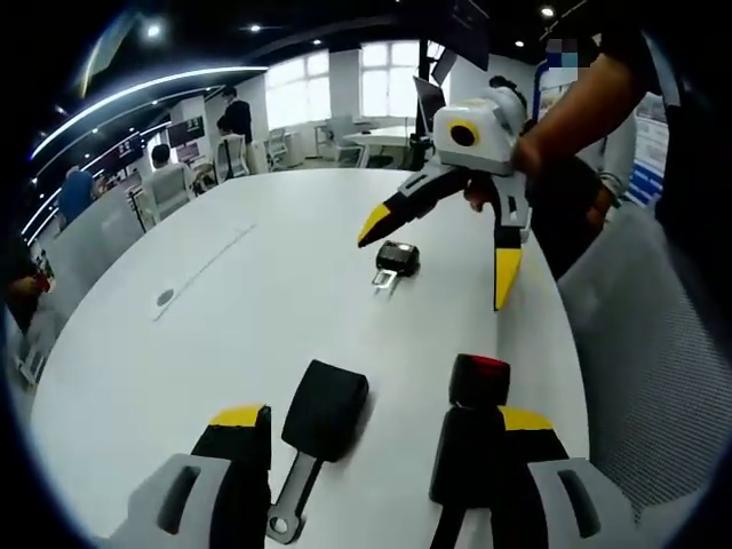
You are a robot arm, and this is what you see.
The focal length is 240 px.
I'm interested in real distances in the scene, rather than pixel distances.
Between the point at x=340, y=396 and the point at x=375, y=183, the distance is 58 cm.
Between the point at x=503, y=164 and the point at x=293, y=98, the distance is 522 cm.
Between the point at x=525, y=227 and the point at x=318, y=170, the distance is 79 cm.
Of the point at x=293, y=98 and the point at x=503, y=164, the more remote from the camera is the point at x=293, y=98.
